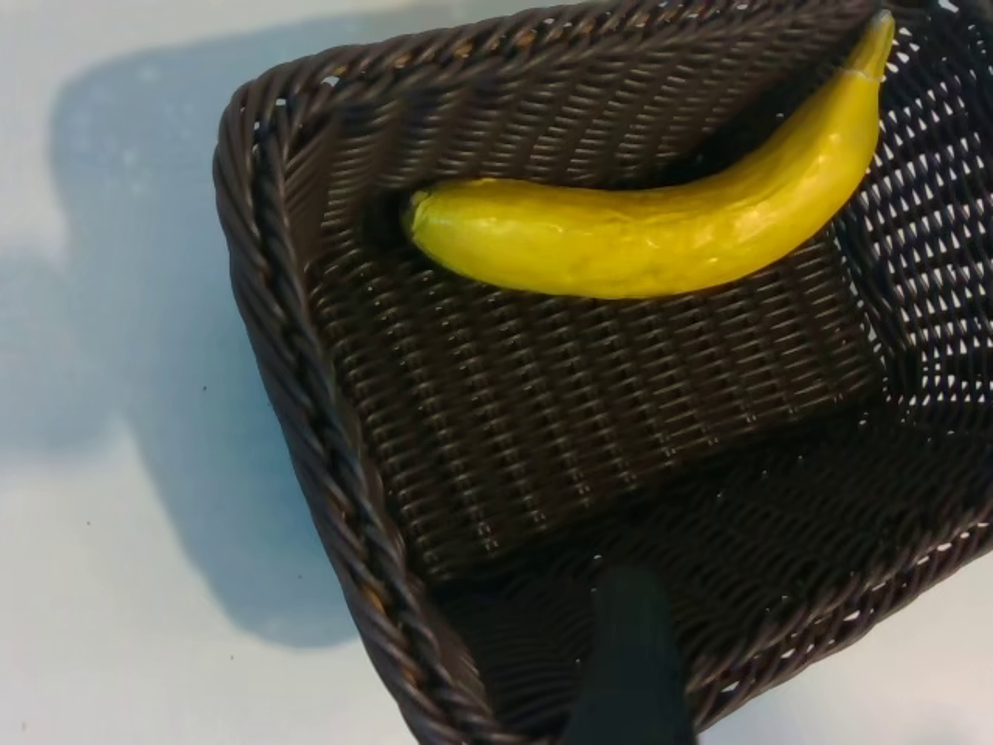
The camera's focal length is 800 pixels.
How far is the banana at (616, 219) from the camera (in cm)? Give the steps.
Physical span ≈ 14.4 cm
Endpoints: (469, 277), (879, 119)
Span in the image = sqrt((879 - 469)^2 + (277 - 119)^2) = 439 px
Distance from the camera = focal length * physical span / span in the image = 800 * 14.4 / 439 = 26.2 cm
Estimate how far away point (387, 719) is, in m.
0.269
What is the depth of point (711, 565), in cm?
24.5
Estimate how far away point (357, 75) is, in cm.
19.2
